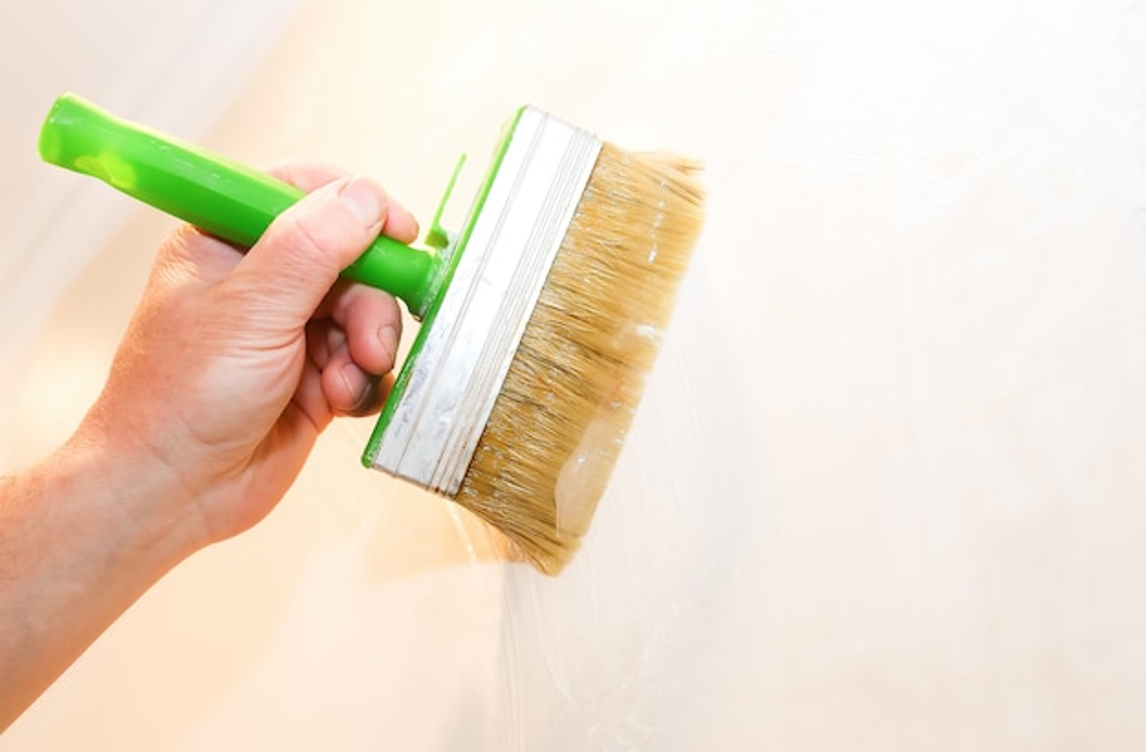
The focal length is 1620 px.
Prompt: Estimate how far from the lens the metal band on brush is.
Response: 537 mm

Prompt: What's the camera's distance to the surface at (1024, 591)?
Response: 449 mm

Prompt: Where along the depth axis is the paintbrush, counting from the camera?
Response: 536 mm

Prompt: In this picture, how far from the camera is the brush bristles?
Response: 555 mm

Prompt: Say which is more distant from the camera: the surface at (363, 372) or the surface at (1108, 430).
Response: The surface at (363, 372)

